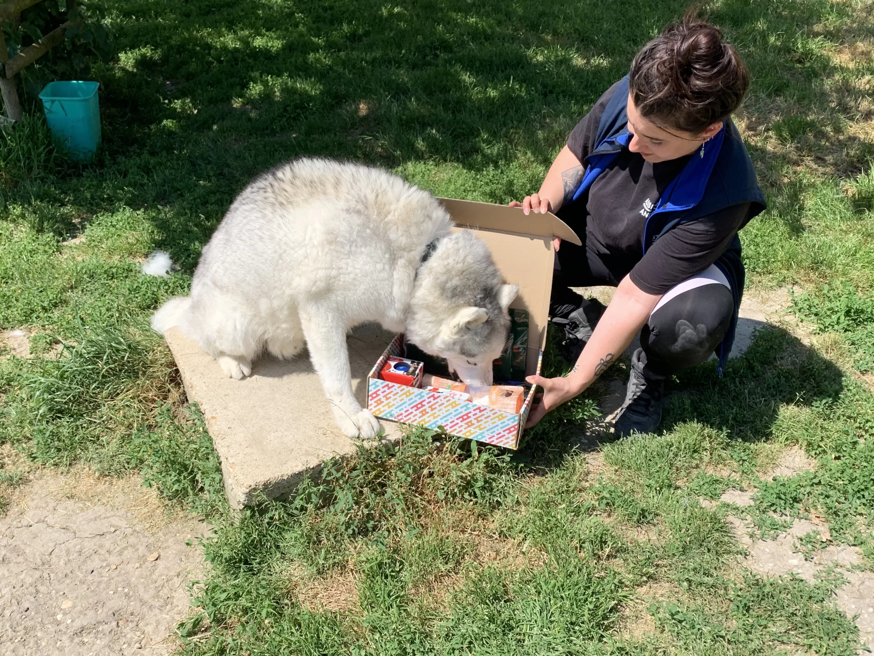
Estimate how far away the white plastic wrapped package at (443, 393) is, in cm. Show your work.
Edges: (422, 388), (469, 398)
True span ≈ 23.3 cm
Apparent span = √((469 - 422)² + (398 - 388)²) = 48 px
Focal length ≈ 650 px
Distance = focal length × true span / apparent span = 650 × 23.3 / 48 = 315.5 cm
